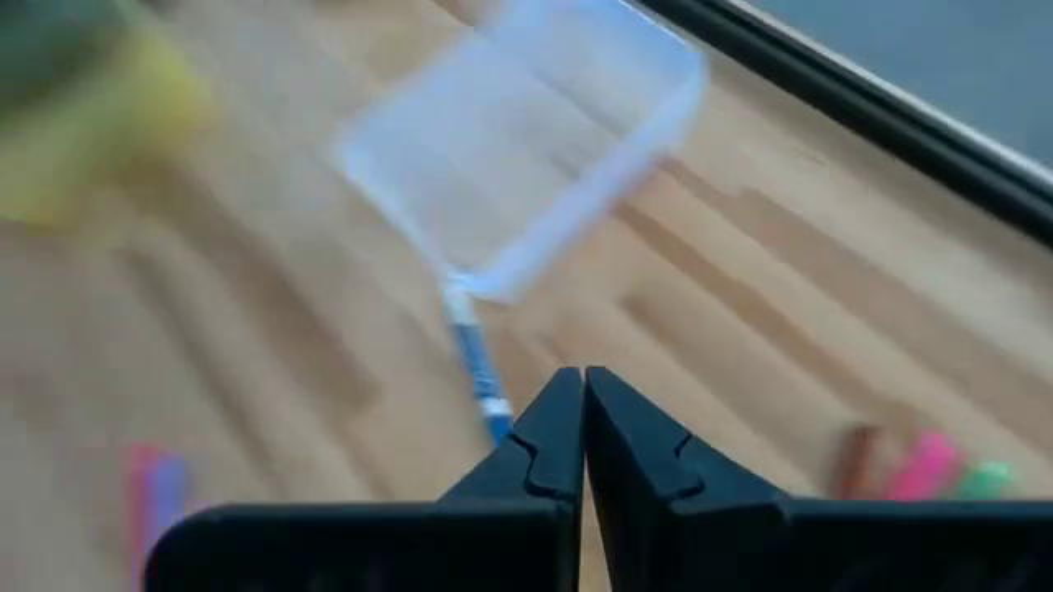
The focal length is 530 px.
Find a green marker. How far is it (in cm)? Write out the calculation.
Pixel: (984, 482)
Endpoints: (960, 480), (1012, 480)
Span in the image = 1012 − 960 = 52 px
True span ≈ 2.4 cm
Distance from the camera = focal length × true span / span in the image = 530 × 2.4 / 52 = 24.5 cm
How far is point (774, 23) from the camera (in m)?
0.338
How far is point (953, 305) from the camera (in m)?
0.285
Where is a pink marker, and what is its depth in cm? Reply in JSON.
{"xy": [923, 477], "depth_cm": 25.7}
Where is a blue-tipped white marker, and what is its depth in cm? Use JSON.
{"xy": [487, 392], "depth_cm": 30.3}
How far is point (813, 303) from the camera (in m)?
0.297
